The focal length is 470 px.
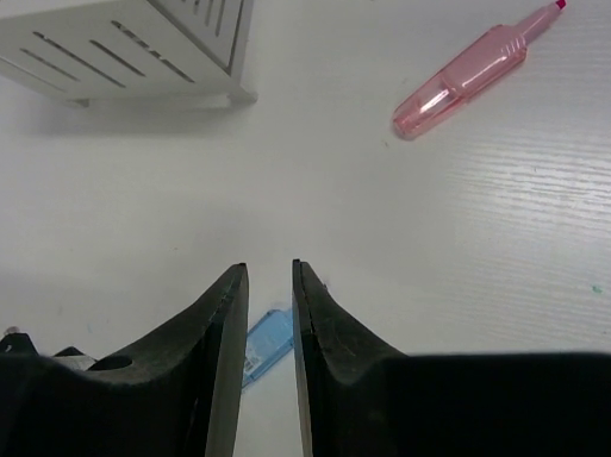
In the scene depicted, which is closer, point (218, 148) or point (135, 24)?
point (135, 24)

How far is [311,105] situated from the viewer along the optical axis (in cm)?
32.9

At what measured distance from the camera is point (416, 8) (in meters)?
0.314

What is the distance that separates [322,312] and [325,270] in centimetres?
20.7

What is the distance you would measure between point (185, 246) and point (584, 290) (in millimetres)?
255

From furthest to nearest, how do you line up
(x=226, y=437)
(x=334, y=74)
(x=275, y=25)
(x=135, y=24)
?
(x=275, y=25) > (x=334, y=74) > (x=135, y=24) > (x=226, y=437)

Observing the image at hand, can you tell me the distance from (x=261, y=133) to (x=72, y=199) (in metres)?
0.182

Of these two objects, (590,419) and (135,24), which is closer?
(590,419)

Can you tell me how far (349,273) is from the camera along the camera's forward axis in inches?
11.89

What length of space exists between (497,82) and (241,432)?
0.903 feet

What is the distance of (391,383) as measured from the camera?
0.033 metres

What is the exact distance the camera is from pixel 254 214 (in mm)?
331

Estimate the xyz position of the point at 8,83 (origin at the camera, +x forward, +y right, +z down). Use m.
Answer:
(0.448, -0.295, -0.144)

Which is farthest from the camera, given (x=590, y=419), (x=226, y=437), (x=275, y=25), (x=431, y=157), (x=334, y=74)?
(x=275, y=25)

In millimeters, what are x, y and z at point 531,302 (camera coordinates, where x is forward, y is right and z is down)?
(264, 124, 41)

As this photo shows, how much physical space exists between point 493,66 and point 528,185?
7.3cm

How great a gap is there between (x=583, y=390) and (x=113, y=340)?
14.56 inches

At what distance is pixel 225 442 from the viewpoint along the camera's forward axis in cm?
9.2

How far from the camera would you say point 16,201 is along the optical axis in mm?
417

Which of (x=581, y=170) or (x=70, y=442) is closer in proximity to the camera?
(x=70, y=442)

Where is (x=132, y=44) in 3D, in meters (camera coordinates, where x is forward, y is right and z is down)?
(0.270, -0.102, -0.109)

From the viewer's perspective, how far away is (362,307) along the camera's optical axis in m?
0.296

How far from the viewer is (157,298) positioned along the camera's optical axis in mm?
348
